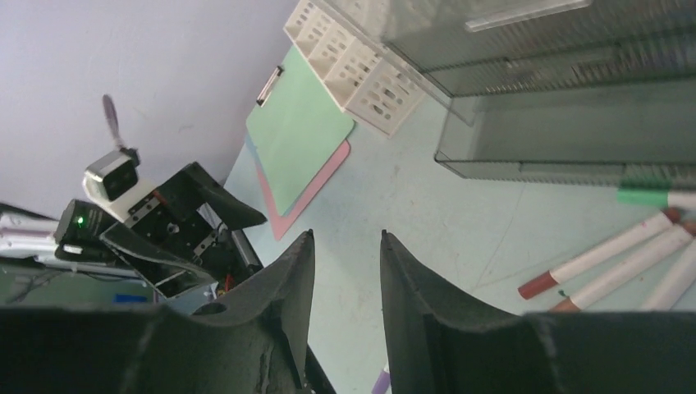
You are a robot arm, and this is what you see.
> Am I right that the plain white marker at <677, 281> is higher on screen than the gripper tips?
no
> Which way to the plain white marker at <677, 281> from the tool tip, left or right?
right
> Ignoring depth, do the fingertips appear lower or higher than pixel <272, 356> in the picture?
higher
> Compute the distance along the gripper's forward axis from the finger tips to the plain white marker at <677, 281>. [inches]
0.8
